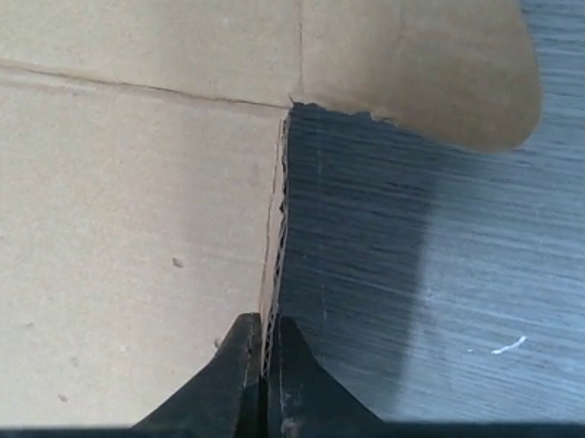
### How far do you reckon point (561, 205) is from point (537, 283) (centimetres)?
2.6 cm.

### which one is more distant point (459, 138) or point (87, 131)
Point (87, 131).

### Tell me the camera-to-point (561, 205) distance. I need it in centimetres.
16.8 cm.

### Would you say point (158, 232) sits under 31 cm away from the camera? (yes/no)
Yes.

